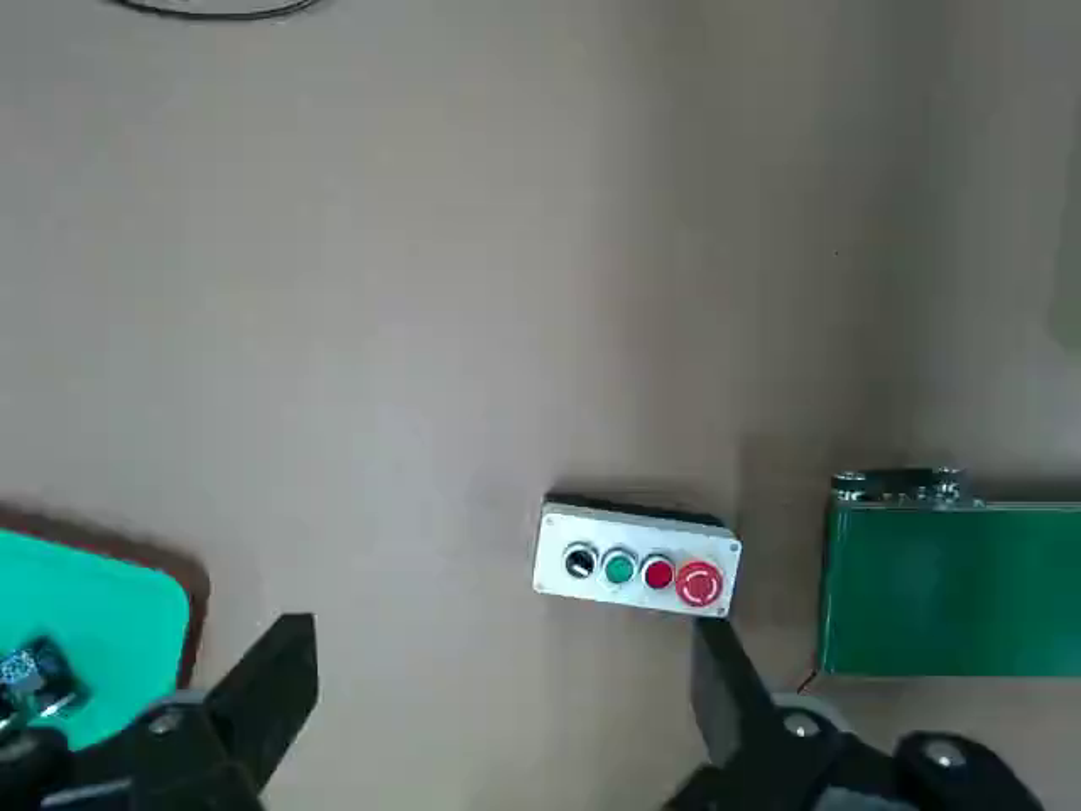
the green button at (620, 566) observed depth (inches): 21.4
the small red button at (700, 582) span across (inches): 1.5
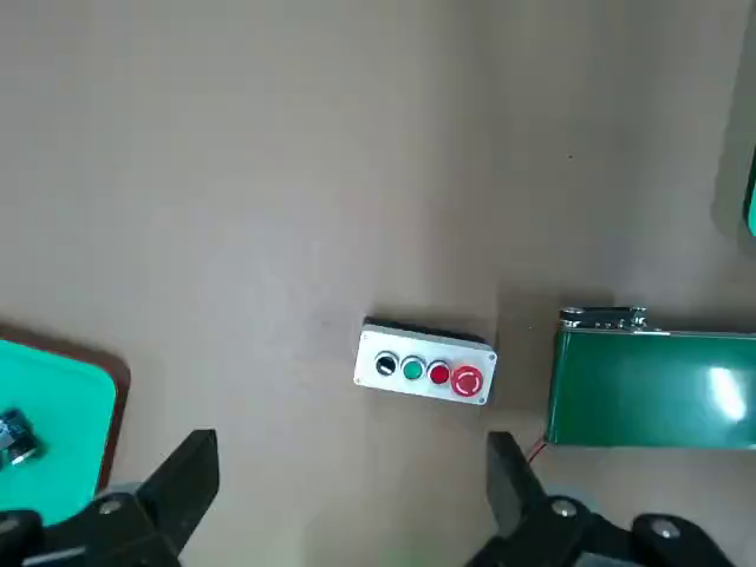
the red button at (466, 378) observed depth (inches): 21.7
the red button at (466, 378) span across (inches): 1.4
